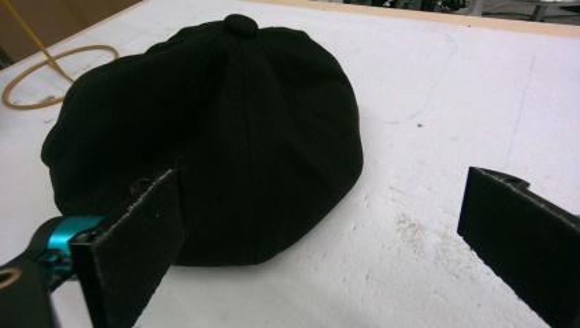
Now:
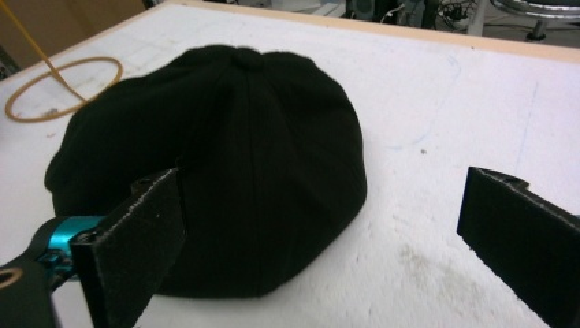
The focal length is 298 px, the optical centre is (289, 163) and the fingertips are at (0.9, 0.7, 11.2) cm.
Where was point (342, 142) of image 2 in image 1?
[338, 111]
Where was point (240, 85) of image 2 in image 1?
[234, 50]
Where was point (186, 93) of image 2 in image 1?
[180, 58]
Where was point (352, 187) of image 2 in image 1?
[348, 156]
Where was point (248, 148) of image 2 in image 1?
[243, 113]
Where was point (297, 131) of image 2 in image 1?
[292, 100]
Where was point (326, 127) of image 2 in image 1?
[321, 97]
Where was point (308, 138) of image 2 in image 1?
[303, 107]
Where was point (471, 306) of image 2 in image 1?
[467, 269]
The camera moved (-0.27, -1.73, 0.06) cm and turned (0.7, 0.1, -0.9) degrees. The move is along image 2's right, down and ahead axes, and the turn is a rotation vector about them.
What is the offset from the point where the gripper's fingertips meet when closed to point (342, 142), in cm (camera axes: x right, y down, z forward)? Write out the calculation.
Same point in image 1: (338, 111)
Lens distortion: small
With the camera's turn undone = (338, 111) rotated by (-0.7, -0.1, 0.9) degrees = (338, 116)
Shift in y = 116 - 142 = -26 px
Pixels from centre = 116 - 163 = -47 px
Depth = (focal length * move down - pixels from centre * move ahead) / shift = (298 * (-1.73) - (-47) * 0.06) / (-26) = (-515.54 - (-2.82)) / (-26) = -512.72 / (-26) = 19.7 cm
Right of the camera = (x - centre x) * depth / focal length = (342 - 289) * 19.7 / 298 = 3.5 cm
Down from the camera = (y - centre y) * depth / focal length = (142 - 163) * 19.7 / 298 = -1.4 cm
Offset = (right, down, depth) - fingertips = (3.5, -1.4, 19.7) - (0.9, 0.7, 11.2) = (2.6, -2.1, 8.5) cm
Would closing now pinch that exact spot? no
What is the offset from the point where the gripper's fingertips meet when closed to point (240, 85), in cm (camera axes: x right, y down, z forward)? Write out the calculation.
Same point in image 1: (234, 50)
Lens distortion: small
With the camera's turn undone = (234, 50) rotated by (-0.7, -0.1, 0.9) degrees = (235, 53)
Shift in y = 53 - 85 = -32 px
Pixels from centre = 53 - 163 = -110 px
Depth = (focal length * move down - pixels from centre * move ahead) / shift = (298 * (-1.73) - (-110) * 0.06) / (-32) = (-515.54 - (-6.6)) / (-32) = -508.94 / (-32) = 15.9 cm
Right of the camera = (x - centre x) * depth / focal length = (240 - 289) * 15.9 / 298 = -2.6 cm
Down from the camera = (y - centre y) * depth / focal length = (85 - 163) * 15.9 / 298 = -4.2 cm
Offset = (right, down, depth) - fingertips = (-2.6, -4.2, 15.9) - (0.9, 0.7, 11.2) = (-3.5, -4.9, 4.7) cm
Would closing now pinch that exact spot? no
